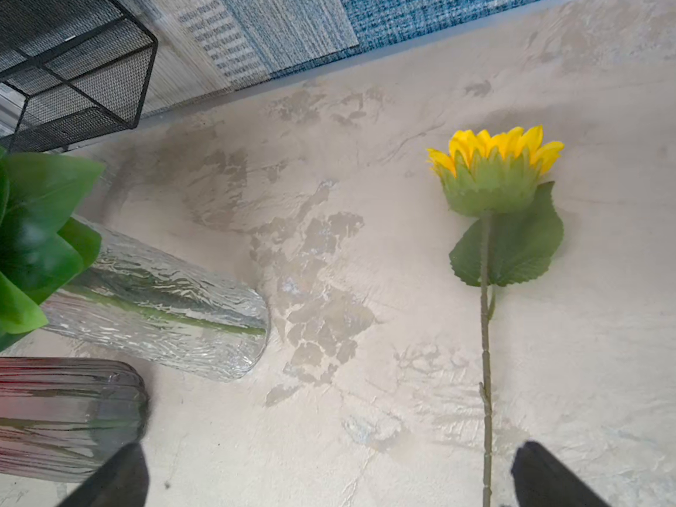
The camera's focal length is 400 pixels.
the small sunflower near (491, 170) width across - 5.1 cm
est. length of the small sunflower near (491, 170) - 7.5 cm
the small sunflower near (491, 170) camera range - 26.4 cm
